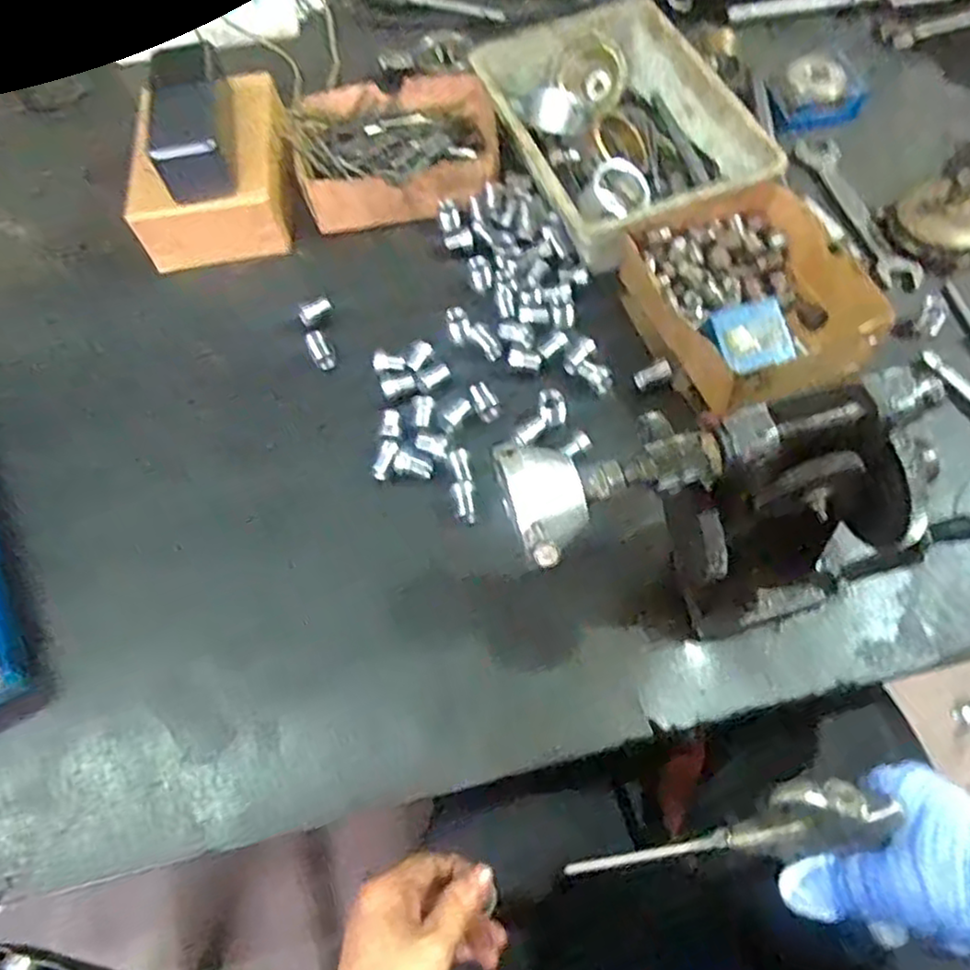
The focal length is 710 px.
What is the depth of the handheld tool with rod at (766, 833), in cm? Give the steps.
Edges: (563, 867), (903, 813)
Real size across the line of sight ≈ 17.2 cm
Size in the image = √((903 − 563)² + (867 − 813)²) = 344 px
Depth = focal length × real size ÷ size in the image = 710 × 17.2 ÷ 344 = 35.5 cm
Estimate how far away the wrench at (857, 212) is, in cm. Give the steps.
Edges: (802, 137), (911, 292)
Real size across the line of sight ≈ 15.7 cm
Size in the image = √((911 − 802)² + (292 − 137)²) = 189 px
Depth = focal length × real size ÷ size in the image = 710 × 15.7 ÷ 189 = 59.0 cm
